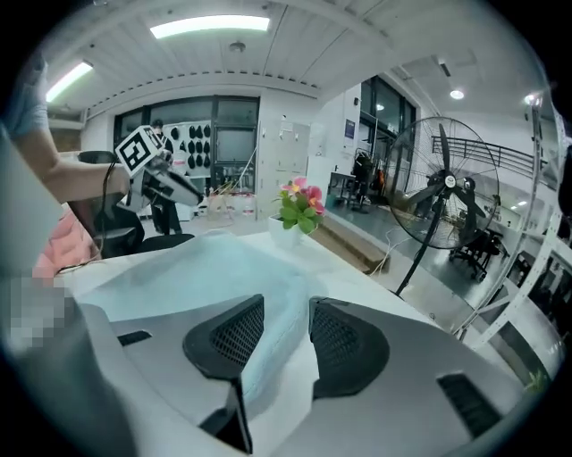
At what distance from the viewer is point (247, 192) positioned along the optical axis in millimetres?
2720

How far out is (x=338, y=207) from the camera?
2926 mm

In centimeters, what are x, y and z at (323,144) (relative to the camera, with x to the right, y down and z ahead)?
(76.0, -179.5, 244.4)

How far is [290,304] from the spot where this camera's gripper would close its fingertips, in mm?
87

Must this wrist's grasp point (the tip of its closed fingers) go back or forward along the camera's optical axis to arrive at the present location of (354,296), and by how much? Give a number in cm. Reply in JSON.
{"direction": "forward", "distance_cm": 8.7}

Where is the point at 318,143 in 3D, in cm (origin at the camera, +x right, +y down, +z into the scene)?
(63.2, -176.4, 238.4)

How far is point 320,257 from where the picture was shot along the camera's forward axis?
11.45 inches

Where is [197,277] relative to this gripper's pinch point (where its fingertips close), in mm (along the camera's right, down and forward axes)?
(-144, 25, 93)

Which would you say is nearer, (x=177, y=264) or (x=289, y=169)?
(x=177, y=264)

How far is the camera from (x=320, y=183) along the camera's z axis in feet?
8.492

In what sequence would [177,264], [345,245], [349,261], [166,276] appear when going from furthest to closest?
[345,245]
[349,261]
[177,264]
[166,276]

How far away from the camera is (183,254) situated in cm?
24.1

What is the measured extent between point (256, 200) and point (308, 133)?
62.10 inches

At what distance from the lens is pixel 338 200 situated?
10.183 feet

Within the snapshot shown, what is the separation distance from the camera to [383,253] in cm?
139.8

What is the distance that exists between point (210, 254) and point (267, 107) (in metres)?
3.129

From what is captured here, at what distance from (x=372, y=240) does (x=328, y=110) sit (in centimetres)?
293.0

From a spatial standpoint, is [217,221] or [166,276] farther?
[217,221]

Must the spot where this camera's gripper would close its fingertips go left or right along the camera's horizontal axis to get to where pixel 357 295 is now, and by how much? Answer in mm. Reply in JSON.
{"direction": "right", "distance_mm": 122}

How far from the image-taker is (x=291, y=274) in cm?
23.4

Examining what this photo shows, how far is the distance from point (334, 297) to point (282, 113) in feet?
10.529

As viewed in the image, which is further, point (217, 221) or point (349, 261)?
point (217, 221)

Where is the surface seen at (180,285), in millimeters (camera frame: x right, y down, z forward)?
(-171, 87, 176)

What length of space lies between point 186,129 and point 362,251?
384.7 cm

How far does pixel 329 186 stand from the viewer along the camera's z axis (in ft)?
9.349

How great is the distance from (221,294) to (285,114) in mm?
3210

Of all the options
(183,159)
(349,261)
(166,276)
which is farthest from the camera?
(183,159)
